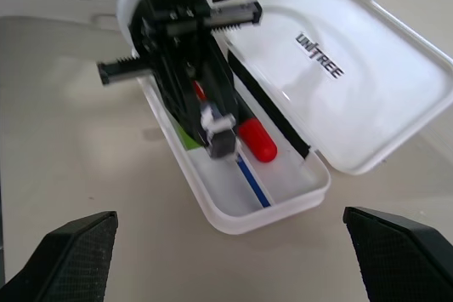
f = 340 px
How about the red marker located at <258, 144>, does it exceed 4 cm across? Answer yes or no.
Answer:
No
Work out how far the thin red-and-blue stick located at <252, 184> is from the camera's viewpoint.
Answer:
23.0 cm
The length of the red marker located at <258, 144> is what?
Answer:
3.6 cm
Estimate the camera's range to the red marker located at <258, 144>.
Answer:
24.5 cm
